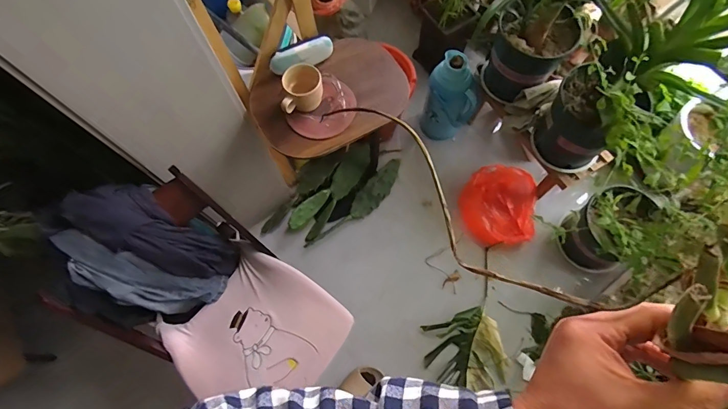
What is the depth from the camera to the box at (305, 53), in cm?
92.3
